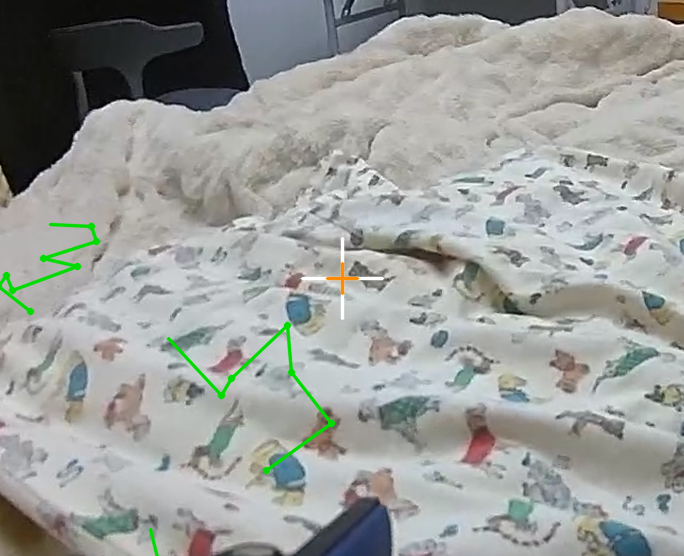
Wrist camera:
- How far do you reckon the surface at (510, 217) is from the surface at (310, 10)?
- 103.4in.
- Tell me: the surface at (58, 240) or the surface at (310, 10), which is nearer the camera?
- The surface at (58, 240).
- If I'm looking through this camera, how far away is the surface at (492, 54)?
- 50.1in.
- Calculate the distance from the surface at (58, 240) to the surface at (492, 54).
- 29.5in.
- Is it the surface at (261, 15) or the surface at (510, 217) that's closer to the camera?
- The surface at (510, 217).
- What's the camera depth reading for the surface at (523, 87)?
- 47.0in.
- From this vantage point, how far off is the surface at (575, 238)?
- 17.1in.
